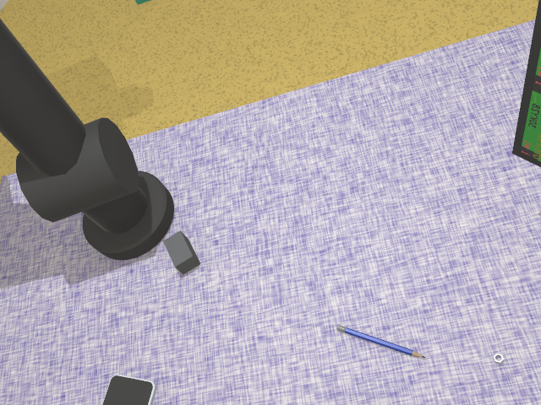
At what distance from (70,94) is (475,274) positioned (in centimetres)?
222.4

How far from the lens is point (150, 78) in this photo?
2391 millimetres

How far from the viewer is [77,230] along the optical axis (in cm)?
89.5

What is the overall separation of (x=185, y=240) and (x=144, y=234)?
0.07m

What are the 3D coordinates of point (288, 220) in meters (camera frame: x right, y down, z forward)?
(0.026, 0.026, 0.795)

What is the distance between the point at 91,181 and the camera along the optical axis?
2.290 feet

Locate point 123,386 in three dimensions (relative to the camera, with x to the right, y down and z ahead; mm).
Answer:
(-196, 246, 734)

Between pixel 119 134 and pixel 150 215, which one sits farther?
pixel 150 215

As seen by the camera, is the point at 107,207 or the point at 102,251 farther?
the point at 102,251

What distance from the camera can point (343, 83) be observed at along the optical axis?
2.914 ft

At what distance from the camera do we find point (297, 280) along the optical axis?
29.39 inches

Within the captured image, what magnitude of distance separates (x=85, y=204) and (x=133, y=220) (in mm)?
99

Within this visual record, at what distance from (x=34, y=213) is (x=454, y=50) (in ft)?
2.44

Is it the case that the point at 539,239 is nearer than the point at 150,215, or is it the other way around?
the point at 539,239

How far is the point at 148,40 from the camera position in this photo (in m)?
2.52

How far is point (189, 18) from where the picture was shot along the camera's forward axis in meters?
2.52

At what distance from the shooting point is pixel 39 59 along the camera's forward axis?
8.794 feet
